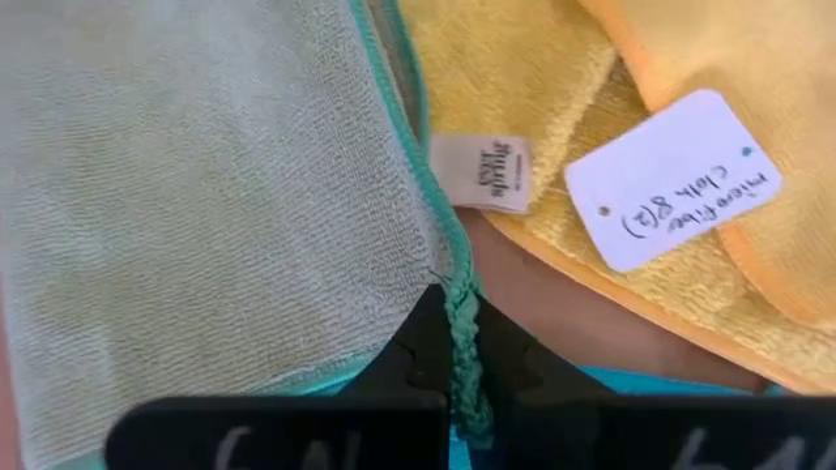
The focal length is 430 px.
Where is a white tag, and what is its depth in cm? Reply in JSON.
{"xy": [670, 182], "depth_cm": 11.5}
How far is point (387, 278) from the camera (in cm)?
13.3
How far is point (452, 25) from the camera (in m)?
0.142
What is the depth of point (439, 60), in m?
0.142
